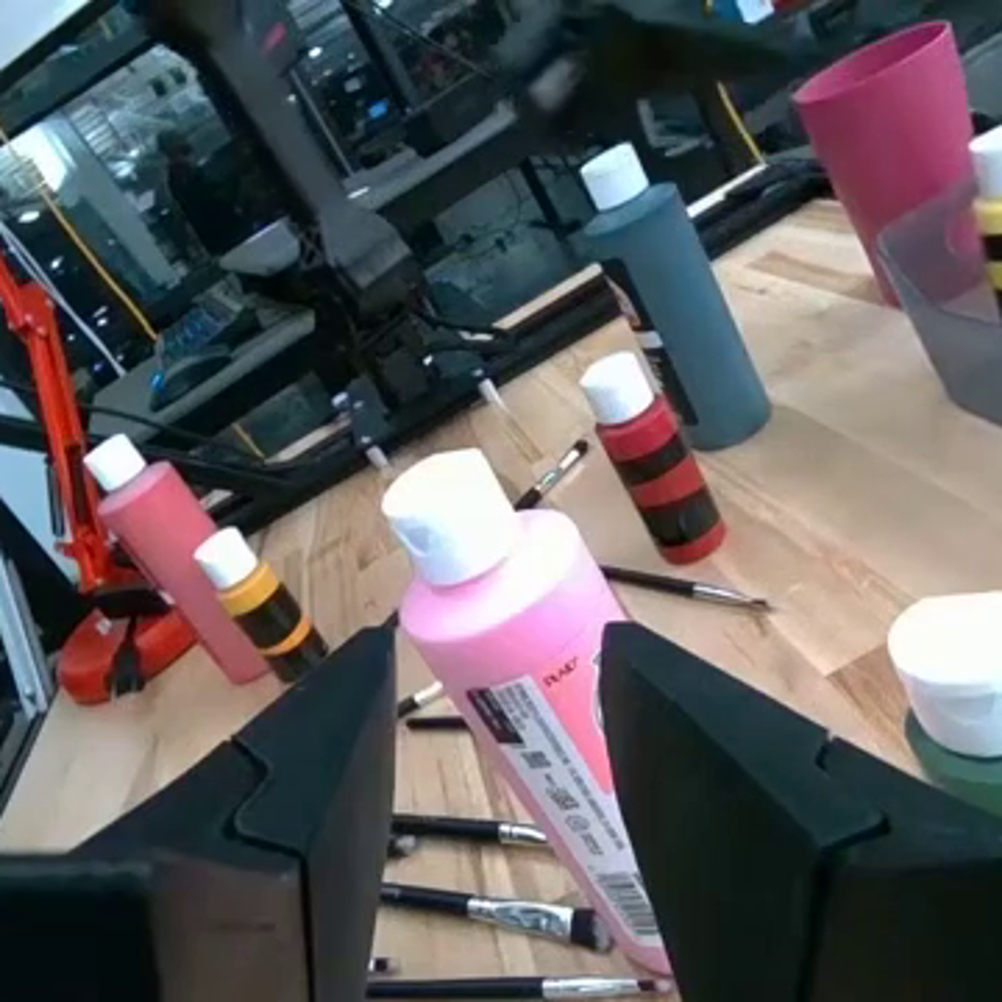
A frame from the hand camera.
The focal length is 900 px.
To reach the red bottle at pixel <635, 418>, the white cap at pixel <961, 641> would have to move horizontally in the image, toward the left.
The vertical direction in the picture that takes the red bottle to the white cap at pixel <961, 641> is down.
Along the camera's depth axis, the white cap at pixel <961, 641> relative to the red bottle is closer.
